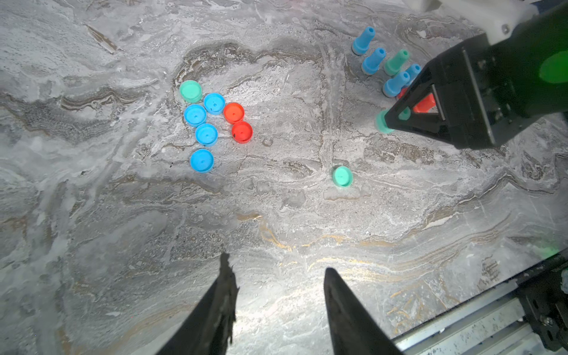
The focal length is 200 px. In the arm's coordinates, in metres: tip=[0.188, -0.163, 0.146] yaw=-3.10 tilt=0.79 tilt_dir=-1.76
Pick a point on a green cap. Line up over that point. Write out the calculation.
Green cap: pixel (190, 90)
Going straight down, the gripper lands at: (253, 252)
Offset right in the image: about -0.087 m
Offset up in the image: about 0.182 m
Image right, in the arm's axes = (cos(yaw), sin(yaw)) = (cos(-3.10), sin(-3.10)) = (-0.999, -0.042)
Image up, in the arm's axes = (-sin(yaw), cos(yaw)) = (0.042, -0.999)
Move = offset right * image right + offset up * image up = -0.087 * (-0.999, -0.042) + 0.182 * (0.042, -0.999) = (0.095, -0.178) m
Target = tip + move = (0.188, -0.163) + (0.095, -0.178) = (0.283, -0.341) m
Distance to move = sqrt(0.095^2 + (-0.178)^2) = 0.202 m
Lined up to begin with (within 0.02 m)? 0.202 >= 0.02, so no
